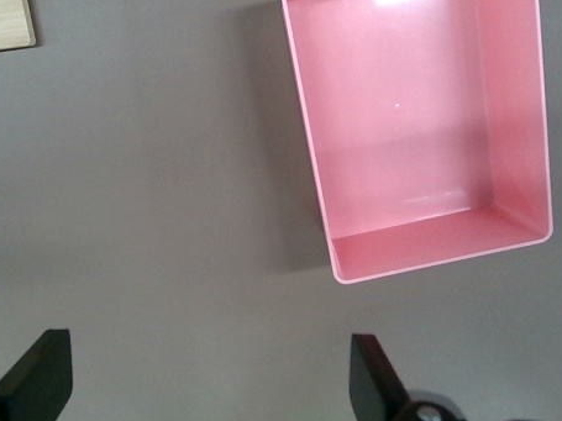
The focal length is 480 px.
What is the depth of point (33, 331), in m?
0.63
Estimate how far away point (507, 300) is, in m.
0.64
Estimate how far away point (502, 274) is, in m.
0.63
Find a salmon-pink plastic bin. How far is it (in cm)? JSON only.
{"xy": [414, 43], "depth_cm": 55.7}
